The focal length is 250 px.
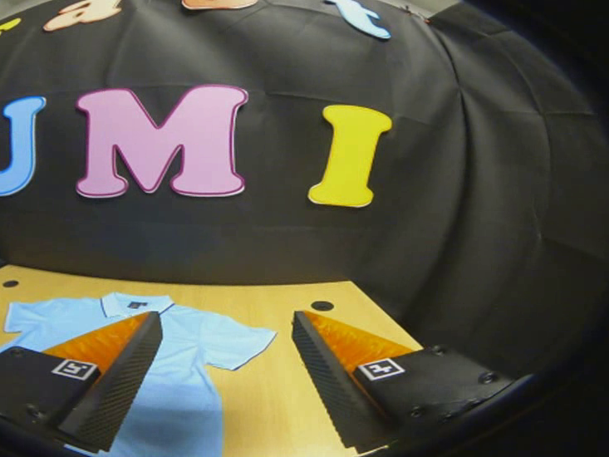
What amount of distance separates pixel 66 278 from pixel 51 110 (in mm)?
563

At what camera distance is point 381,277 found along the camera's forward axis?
79.4 cm

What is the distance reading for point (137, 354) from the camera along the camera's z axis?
8.0 centimetres

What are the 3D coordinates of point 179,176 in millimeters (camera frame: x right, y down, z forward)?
(-254, -125, 469)

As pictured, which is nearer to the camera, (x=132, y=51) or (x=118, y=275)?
(x=132, y=51)

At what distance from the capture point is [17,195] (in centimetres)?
30.8

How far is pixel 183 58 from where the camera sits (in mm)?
358

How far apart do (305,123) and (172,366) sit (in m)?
0.608

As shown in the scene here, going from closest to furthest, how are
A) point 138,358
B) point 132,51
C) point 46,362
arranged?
point 46,362 → point 138,358 → point 132,51

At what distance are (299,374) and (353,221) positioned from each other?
0.445 metres

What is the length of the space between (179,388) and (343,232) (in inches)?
21.95

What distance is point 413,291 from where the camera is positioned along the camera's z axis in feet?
2.915

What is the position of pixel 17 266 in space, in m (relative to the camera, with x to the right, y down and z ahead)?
(-0.908, 0.161, 0.377)

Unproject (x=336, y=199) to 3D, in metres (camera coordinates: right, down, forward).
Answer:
(0.081, -0.081, 0.618)

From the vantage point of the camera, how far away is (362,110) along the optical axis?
0.533m

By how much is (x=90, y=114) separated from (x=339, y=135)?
0.569m

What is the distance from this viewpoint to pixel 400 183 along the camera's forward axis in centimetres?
65.7

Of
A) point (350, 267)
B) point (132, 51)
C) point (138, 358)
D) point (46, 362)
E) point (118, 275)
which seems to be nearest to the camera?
point (46, 362)

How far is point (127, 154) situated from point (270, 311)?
0.523 meters

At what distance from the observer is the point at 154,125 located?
40.3cm

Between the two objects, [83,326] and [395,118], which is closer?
[83,326]

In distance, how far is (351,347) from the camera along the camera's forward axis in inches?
4.14

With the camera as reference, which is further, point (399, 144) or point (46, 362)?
point (399, 144)
